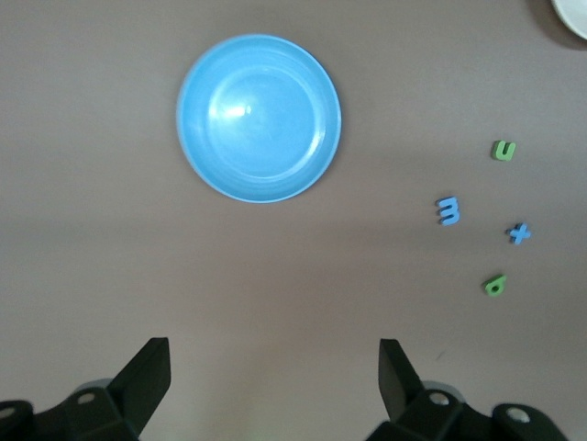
I want to touch the blue plate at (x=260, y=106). How should I move, in my own frame?
(1) 0.036 m left, 0.186 m up and 0.302 m forward
(2) 0.036 m right, 0.186 m down and 0.302 m forward
(3) 0.036 m left, 0.186 m down and 0.302 m forward
(4) 0.036 m right, 0.186 m up and 0.302 m forward
1

